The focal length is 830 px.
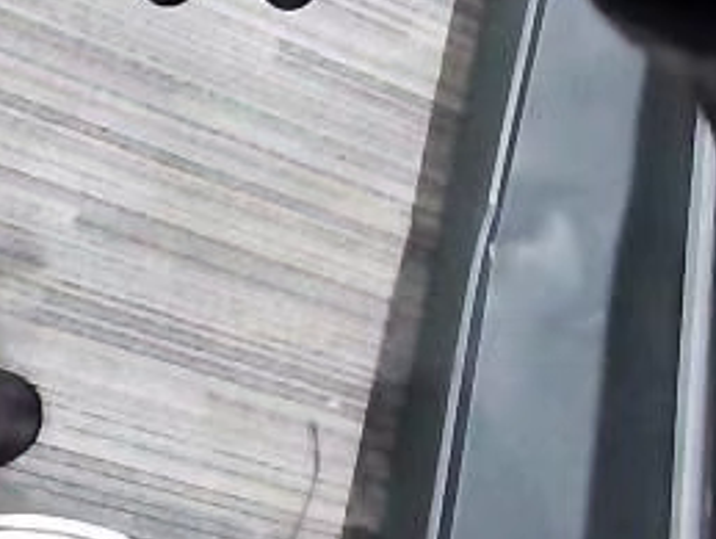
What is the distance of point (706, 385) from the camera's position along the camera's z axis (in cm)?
60.9

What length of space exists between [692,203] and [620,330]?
11.5cm

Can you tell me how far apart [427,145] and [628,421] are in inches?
10.43

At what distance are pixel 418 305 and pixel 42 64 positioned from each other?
342mm

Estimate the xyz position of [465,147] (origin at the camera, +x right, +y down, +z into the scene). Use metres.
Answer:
(0.085, -0.096, 0.672)

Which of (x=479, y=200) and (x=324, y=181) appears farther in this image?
(x=324, y=181)

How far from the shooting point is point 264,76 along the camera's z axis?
656 mm

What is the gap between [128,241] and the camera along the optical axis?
596 mm

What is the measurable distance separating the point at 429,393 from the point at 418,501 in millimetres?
69

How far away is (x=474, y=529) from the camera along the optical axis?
1.743ft

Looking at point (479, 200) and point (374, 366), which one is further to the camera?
point (374, 366)

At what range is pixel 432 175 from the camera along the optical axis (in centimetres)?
71.0

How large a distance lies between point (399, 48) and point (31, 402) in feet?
1.335

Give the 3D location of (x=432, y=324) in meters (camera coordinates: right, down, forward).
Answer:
(0.053, 0.039, 0.628)

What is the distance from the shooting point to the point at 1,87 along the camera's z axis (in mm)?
568

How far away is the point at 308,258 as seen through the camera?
65.5 cm

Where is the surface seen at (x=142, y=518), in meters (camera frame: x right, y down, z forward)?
(-0.147, 0.168, 0.581)

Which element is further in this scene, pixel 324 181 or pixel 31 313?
pixel 324 181

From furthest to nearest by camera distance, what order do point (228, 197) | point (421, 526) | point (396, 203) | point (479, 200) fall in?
1. point (396, 203)
2. point (228, 197)
3. point (479, 200)
4. point (421, 526)

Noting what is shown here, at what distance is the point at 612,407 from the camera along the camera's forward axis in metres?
0.579

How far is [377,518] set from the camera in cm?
65.0

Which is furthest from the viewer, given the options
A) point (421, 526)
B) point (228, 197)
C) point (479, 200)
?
point (228, 197)

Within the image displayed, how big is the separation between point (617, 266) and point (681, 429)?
0.112m
